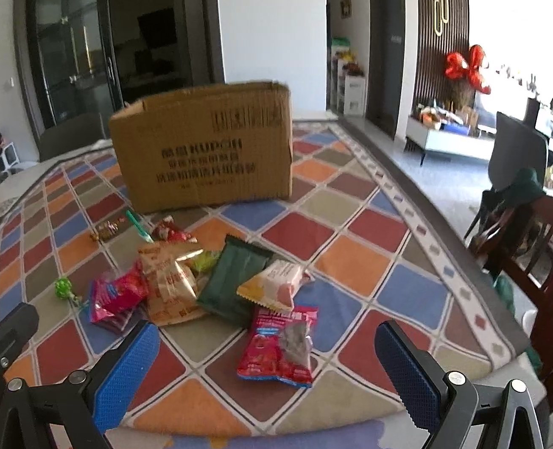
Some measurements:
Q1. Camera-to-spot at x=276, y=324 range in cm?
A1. Its depth is about 19.7 cm.

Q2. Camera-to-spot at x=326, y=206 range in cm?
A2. Its depth is about 35.8 cm.

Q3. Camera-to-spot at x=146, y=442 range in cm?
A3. Its depth is about 12.5 cm.

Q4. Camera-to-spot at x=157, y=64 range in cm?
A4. Its depth is about 281.9 cm.

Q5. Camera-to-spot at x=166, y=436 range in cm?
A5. Its depth is about 13.2 cm.

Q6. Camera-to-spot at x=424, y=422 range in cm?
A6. Its depth is about 5.3 cm.

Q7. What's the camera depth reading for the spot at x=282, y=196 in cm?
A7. Its depth is about 36.3 cm.

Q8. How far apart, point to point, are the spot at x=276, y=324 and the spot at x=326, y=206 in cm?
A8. It's about 20.4 cm.

